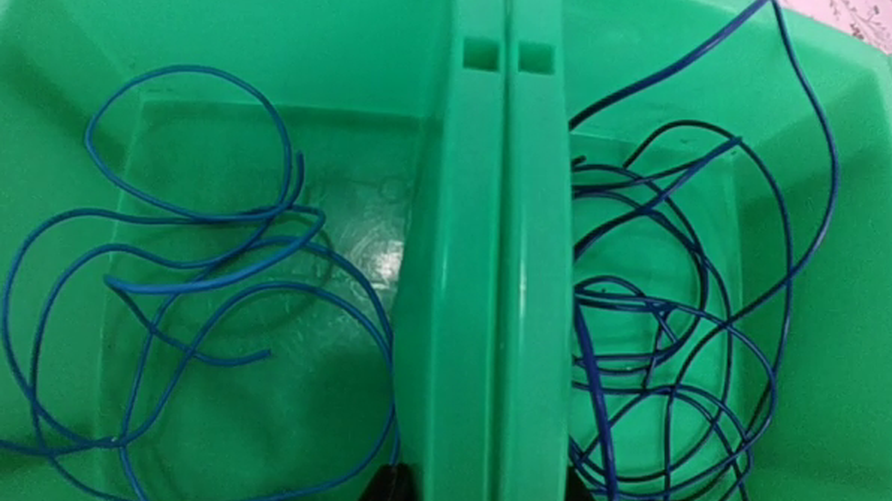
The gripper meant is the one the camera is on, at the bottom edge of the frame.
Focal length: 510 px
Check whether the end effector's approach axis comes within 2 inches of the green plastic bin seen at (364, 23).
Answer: No
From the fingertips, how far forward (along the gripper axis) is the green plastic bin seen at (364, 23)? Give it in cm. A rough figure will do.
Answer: 6 centimeters
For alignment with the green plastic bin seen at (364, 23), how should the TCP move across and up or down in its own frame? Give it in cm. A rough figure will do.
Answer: 3 centimeters left, then 8 centimeters up
